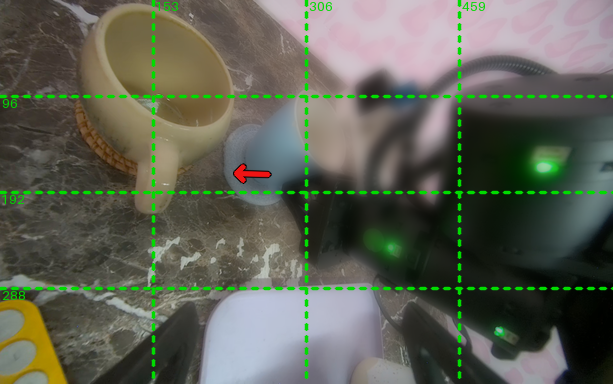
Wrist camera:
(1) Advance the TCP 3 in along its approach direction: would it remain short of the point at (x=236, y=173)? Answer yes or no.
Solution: yes
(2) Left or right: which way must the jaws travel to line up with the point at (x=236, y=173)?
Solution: left
